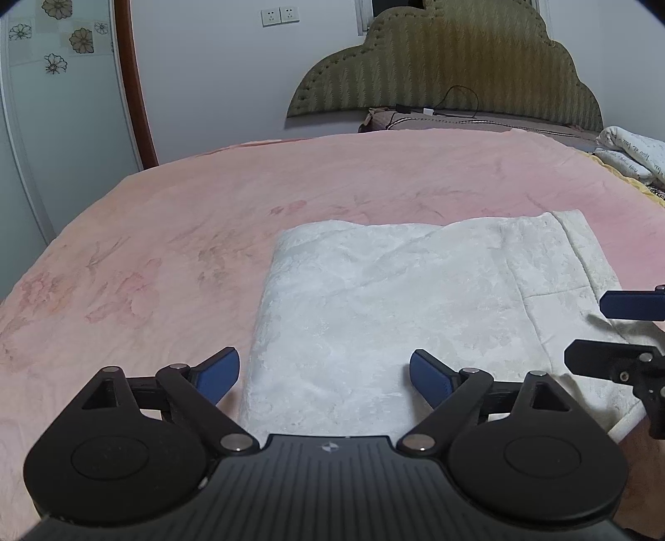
Query: How far is pixel (538, 53) from where the picture was taken? Answer in a sentence.
Result: The range from the camera to pixel (538, 53) is 39.8 inches.
Query: Distance of pixel (249, 116) from the lens? Answer in a sentence.
Result: The image puts pixel (249, 116) at a depth of 49.2 inches.
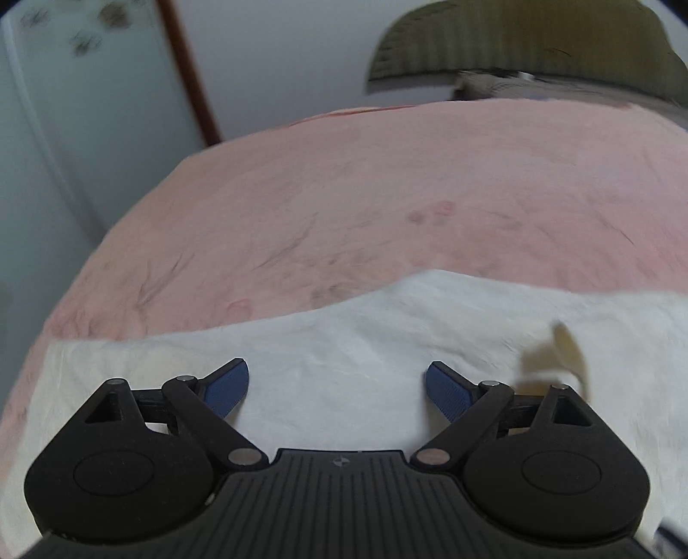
Query: How far is pixel (477, 410) from where the picture was taken? Answer in a sentence.
Result: The range from the camera to pixel (477, 410) is 3.2 inches.
Query: Distance of pixel (216, 225) from the lens? Answer in a sentence.
Result: The image puts pixel (216, 225) at a depth of 12.5 inches.
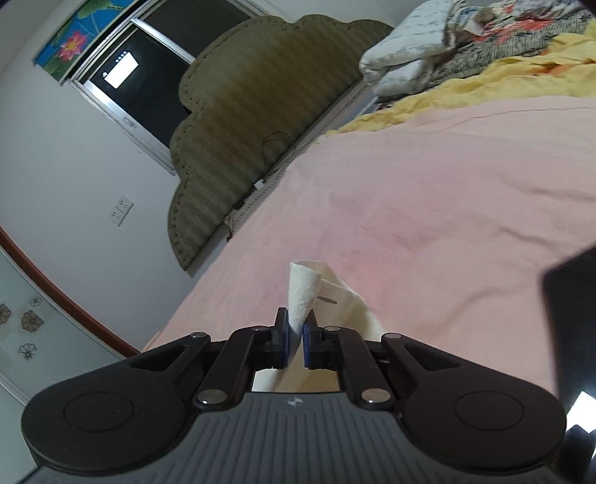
Query: How far is pixel (443, 75) from where the picture was taken? Answer in a sentence.
Result: The range from the camera to pixel (443, 75) is 17.3 inches.
Query: Distance of pixel (175, 34) from the lens? Answer in a sentence.
Result: The image puts pixel (175, 34) at a depth of 42.2 inches.
